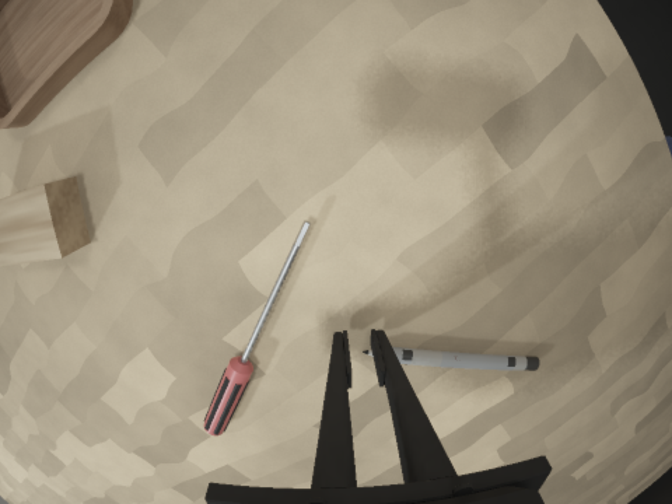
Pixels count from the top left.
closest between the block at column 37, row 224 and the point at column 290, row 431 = block at column 37, row 224
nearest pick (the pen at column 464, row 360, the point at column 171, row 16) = point at column 171, row 16
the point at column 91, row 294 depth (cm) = 14.8
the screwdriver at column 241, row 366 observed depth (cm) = 14.9
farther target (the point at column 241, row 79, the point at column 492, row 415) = point at column 492, row 415
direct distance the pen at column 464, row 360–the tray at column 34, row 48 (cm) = 26.3
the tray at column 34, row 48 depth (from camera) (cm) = 10.3
